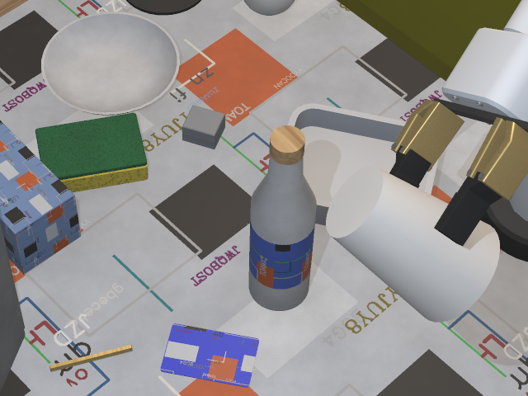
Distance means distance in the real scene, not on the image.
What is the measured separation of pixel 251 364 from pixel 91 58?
0.424m

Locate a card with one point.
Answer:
(209, 355)

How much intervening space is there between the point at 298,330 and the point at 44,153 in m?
0.323

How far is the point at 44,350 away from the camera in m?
1.272

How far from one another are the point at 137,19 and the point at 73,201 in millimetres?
287

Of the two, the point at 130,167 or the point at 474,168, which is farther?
the point at 130,167

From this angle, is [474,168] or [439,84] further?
[439,84]

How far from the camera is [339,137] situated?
1431 millimetres

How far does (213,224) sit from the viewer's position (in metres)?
1.363

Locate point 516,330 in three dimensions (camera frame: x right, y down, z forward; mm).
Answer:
(245, 129, 1297)

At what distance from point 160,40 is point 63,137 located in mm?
177

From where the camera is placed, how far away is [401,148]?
1021 millimetres

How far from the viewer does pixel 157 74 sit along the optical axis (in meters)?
1.471

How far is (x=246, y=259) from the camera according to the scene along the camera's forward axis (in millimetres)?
1339

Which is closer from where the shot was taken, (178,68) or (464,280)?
(464,280)

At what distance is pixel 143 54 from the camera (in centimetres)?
149.2

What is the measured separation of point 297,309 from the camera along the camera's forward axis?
130.5 centimetres

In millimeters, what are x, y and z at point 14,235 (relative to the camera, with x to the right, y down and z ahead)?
(-237, 36, 1268)
